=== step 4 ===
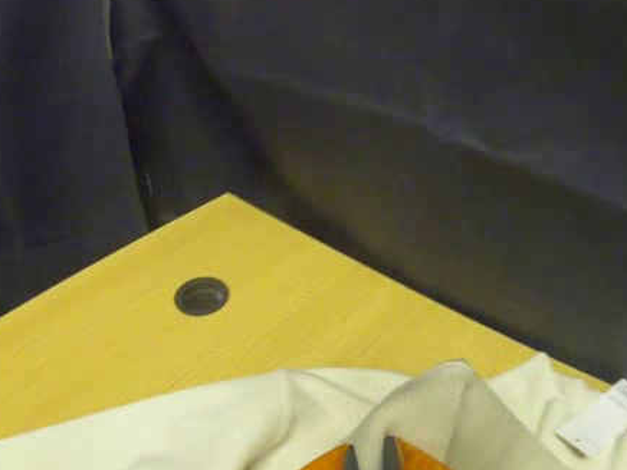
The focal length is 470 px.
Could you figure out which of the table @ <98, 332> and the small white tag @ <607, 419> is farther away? table
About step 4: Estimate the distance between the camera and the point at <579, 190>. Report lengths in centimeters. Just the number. 26.4
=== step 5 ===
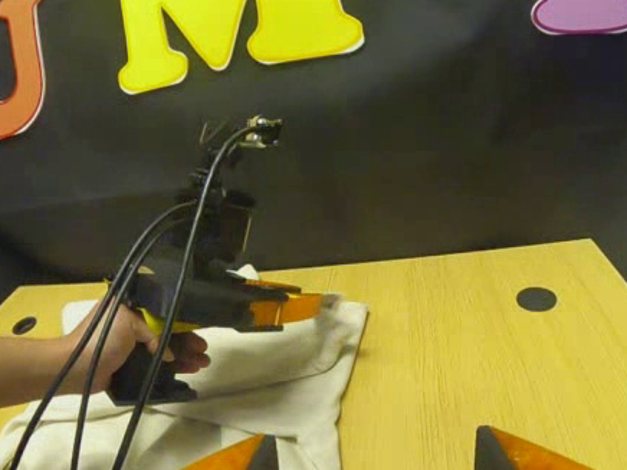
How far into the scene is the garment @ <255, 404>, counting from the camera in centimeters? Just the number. 44.7
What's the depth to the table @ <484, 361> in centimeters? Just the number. 46.1
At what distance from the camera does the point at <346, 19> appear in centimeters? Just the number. 51.2
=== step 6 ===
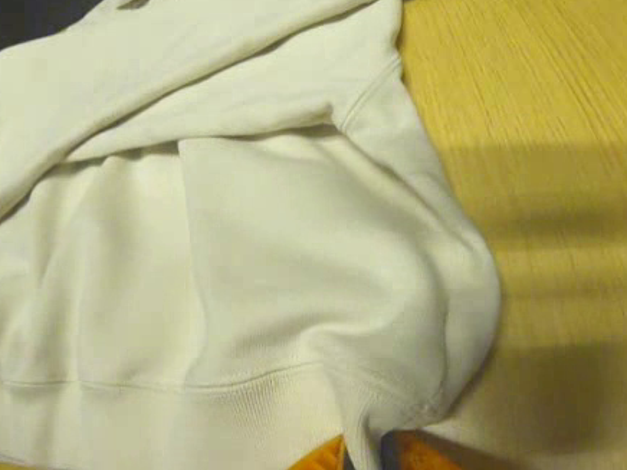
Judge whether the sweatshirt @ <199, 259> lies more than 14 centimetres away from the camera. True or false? True.
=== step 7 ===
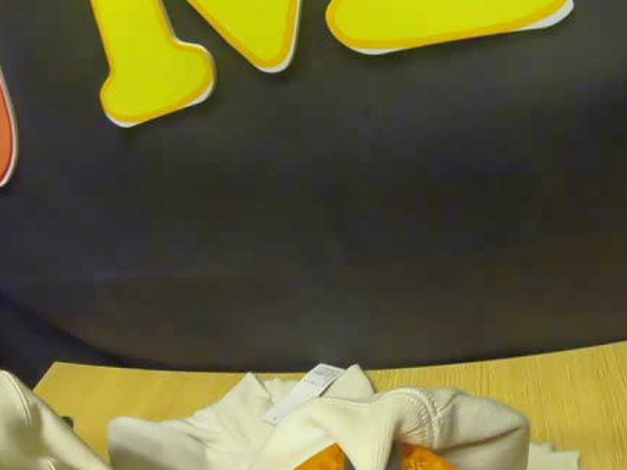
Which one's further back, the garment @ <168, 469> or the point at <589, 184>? garment @ <168, 469>
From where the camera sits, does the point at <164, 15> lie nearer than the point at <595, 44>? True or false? False.
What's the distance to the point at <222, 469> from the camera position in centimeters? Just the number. 41.3
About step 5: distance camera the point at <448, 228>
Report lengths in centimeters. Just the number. 65.6
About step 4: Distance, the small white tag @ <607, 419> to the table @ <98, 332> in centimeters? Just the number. 46.0
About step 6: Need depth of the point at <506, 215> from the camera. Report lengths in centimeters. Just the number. 16.2
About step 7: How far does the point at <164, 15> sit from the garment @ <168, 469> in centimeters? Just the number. 48.2
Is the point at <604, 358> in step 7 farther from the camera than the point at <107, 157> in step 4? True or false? False.
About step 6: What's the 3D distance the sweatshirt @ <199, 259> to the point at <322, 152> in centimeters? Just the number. 7.2
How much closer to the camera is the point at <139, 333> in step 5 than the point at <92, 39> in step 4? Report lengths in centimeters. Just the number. 24.7
